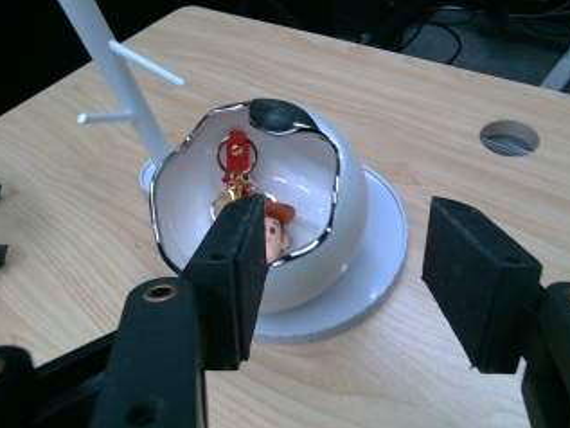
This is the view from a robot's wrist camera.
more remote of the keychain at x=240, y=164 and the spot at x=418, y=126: the spot at x=418, y=126
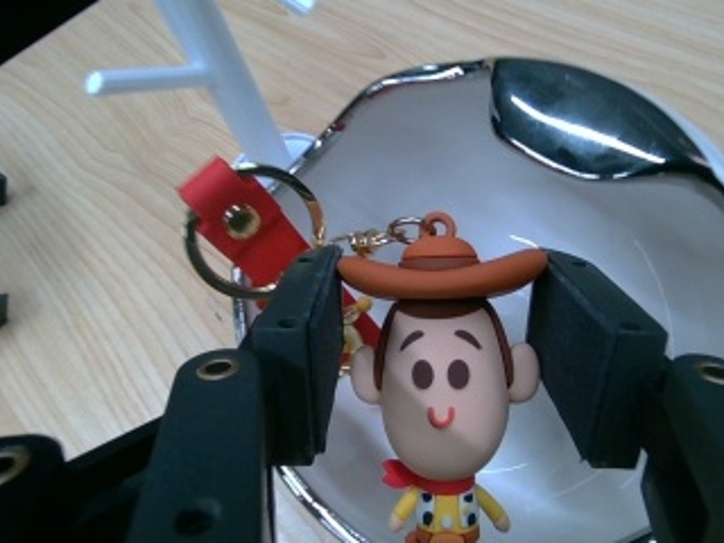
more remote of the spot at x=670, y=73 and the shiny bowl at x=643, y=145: the spot at x=670, y=73
